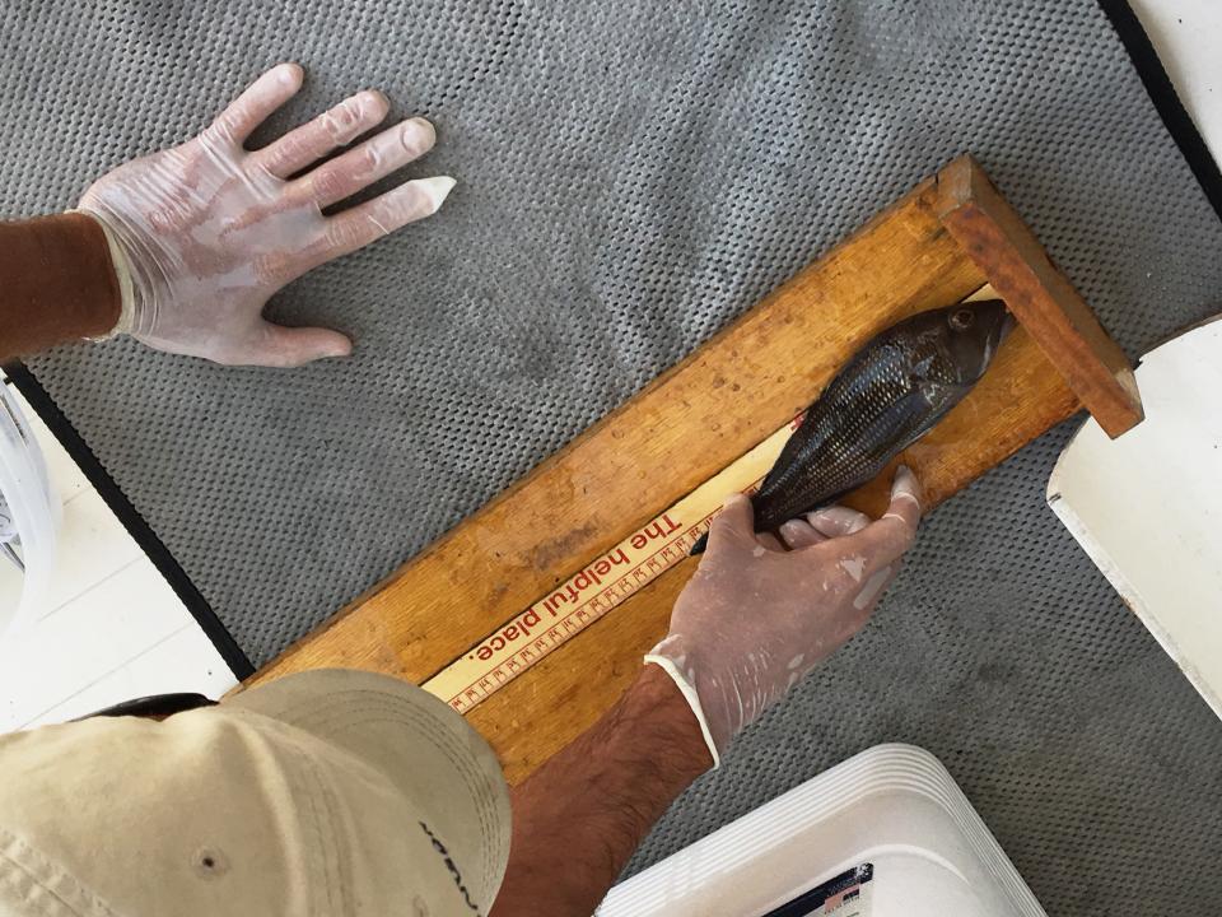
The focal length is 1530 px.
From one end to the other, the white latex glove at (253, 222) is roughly 21.5cm.
